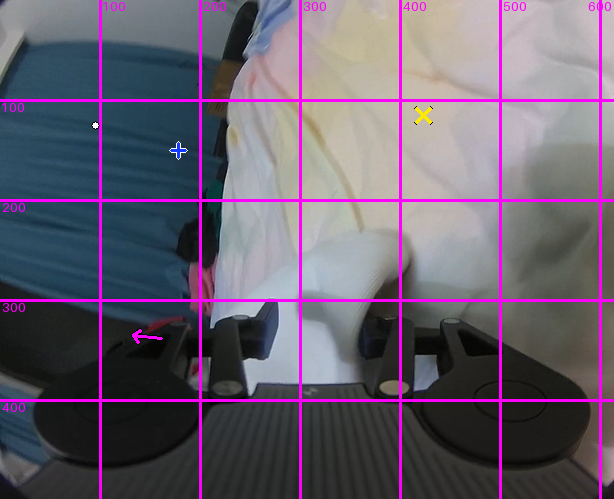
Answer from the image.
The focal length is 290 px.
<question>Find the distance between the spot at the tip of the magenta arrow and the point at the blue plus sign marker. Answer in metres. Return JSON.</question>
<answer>{"answer_m": 1.24}</answer>
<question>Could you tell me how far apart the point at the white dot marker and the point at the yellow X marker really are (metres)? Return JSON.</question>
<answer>{"answer_m": 1.98}</answer>
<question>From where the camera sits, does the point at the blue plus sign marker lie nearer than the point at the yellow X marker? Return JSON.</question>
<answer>{"answer": false}</answer>
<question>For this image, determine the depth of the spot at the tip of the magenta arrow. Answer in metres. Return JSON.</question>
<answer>{"answer_m": 1.55}</answer>
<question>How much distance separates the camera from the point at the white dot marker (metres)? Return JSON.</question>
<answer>{"answer_m": 1.32}</answer>
